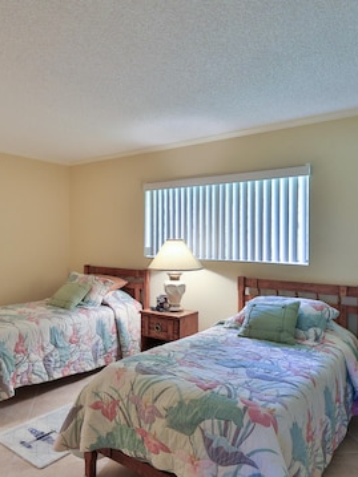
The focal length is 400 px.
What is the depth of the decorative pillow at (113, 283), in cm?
445.7
